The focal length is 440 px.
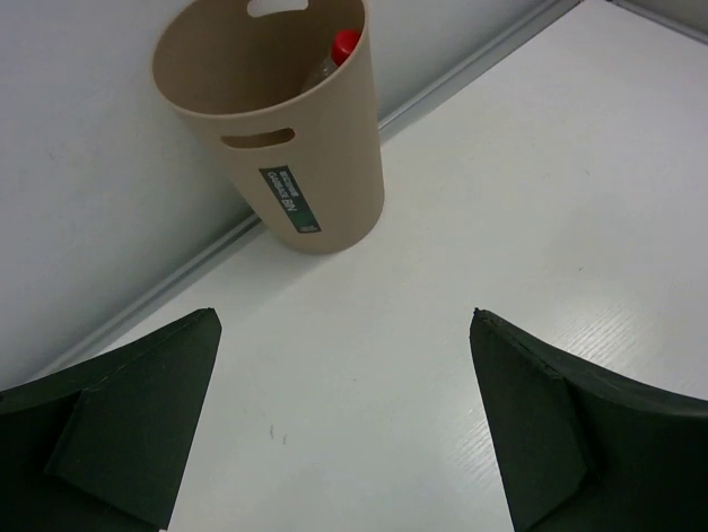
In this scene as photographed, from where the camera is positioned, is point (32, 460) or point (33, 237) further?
point (33, 237)

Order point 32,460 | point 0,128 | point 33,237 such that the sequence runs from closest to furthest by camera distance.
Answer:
point 32,460 → point 0,128 → point 33,237

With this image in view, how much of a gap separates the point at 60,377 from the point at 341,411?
0.39 m

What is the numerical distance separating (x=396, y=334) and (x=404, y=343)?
0.01 meters

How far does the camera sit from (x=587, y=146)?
0.55m

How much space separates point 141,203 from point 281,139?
25.1 centimetres

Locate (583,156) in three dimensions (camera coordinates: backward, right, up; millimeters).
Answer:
(-545, 286, 137)

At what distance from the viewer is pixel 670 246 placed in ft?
1.55

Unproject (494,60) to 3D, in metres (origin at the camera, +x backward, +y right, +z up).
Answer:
(-0.661, 0.212, 0.311)

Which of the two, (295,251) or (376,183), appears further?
(295,251)

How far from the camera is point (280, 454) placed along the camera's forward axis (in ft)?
1.48

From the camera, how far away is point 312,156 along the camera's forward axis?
38.3 centimetres

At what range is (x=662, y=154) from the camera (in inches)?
20.68

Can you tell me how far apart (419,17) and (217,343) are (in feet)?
1.91

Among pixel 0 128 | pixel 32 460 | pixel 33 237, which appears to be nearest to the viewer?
pixel 32 460

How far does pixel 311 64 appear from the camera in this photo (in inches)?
19.05

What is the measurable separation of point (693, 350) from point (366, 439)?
1.085 feet

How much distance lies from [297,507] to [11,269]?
39.4 centimetres

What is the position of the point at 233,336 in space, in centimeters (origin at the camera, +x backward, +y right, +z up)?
(-52.3, -14.2, -8.2)

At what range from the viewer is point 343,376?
475 mm

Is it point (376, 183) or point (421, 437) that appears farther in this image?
point (376, 183)

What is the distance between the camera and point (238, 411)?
1.572 ft

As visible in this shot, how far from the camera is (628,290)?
0.46 metres
